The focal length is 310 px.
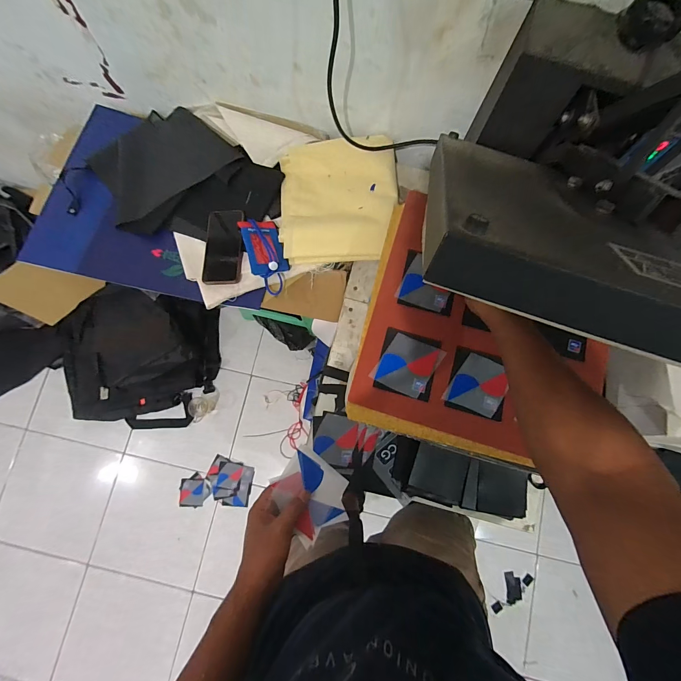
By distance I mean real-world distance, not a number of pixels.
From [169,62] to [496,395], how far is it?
0.880m

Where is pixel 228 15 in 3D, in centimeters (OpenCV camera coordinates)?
(-19.4, -56.3, 54.0)

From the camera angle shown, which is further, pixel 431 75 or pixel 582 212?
pixel 431 75

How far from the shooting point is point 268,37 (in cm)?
55.2

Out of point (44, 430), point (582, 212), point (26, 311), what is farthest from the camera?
point (44, 430)

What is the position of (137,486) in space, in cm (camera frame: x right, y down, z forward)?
(-77.1, 55.3, 118.4)

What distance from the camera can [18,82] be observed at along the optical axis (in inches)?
29.91

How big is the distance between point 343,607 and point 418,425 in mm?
246

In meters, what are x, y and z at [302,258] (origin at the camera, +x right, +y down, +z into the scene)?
(-0.078, -0.168, 0.640)

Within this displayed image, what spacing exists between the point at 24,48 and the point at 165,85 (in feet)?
1.019

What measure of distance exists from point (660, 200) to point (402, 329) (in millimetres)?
314

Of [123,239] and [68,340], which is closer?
[123,239]

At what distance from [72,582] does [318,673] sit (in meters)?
1.462

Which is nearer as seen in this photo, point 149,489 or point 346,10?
point 346,10

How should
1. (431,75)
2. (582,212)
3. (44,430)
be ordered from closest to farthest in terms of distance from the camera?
1. (582,212)
2. (431,75)
3. (44,430)

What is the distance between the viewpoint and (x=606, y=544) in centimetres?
21.8

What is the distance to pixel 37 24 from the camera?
1.962 ft

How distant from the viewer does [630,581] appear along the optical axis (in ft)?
0.644

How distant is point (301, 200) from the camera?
2.204 feet

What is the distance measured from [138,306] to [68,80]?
0.655 m

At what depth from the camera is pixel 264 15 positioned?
0.524m

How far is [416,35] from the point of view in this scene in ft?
1.595

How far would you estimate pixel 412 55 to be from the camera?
517 millimetres
